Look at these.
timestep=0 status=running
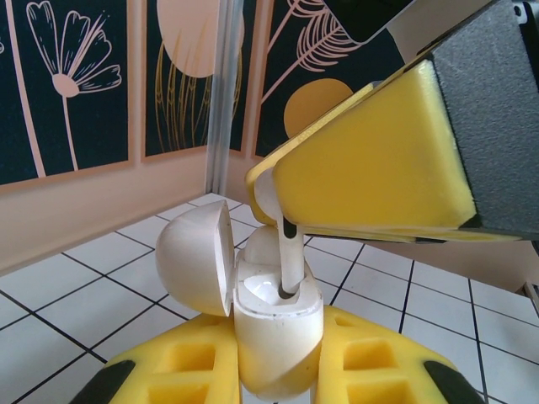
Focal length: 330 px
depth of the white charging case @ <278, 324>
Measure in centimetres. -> approx. 6.6 centimetres
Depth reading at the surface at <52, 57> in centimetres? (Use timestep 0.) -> approx. 47.2 centimetres
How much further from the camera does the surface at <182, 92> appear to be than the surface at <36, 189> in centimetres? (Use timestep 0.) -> approx. 22.3 centimetres
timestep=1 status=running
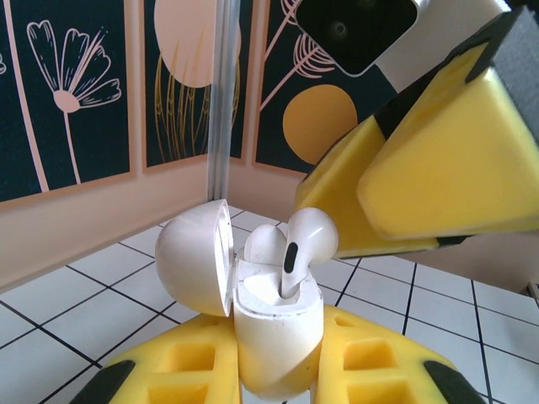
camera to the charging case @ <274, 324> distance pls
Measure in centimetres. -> approx. 7.2 centimetres
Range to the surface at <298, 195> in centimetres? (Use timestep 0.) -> approx. 7.3 centimetres
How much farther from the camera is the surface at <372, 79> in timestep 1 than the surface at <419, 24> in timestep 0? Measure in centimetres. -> 55.0 centimetres
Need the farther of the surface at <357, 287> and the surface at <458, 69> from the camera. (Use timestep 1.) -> the surface at <357, 287>
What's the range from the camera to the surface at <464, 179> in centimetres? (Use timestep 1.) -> approx. 7.0 centimetres
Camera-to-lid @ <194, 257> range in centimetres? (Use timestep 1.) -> approx. 7.8 centimetres
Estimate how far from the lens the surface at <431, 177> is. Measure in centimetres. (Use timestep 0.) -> approx. 6.2 centimetres
